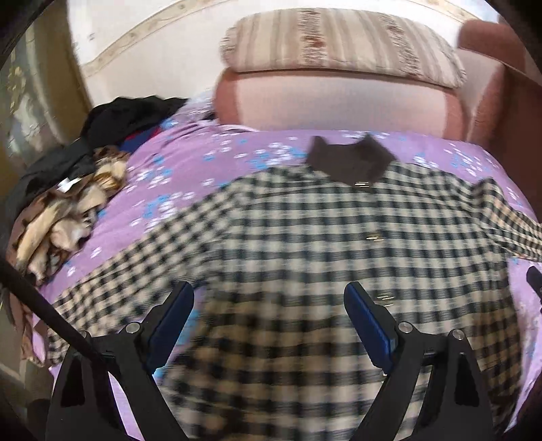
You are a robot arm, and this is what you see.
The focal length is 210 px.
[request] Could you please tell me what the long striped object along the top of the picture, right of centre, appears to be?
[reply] It appears to be a striped cushion or bolster resting on top of a padded headboard or backrest.
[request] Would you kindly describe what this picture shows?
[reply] A checked long-sleeved garment with a dark brown collar is spread out on a purple floral bedsheet, with a padded headboard or backrest behind it, a pile of fabric on the left, and two dark gripper fingers in the foreground.
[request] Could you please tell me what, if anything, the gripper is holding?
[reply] The gripper doesn't appear to be holding anything, as there is nothing clearly gripped between its dark fingers.
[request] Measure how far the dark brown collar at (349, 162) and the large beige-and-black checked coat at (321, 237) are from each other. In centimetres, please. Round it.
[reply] 17
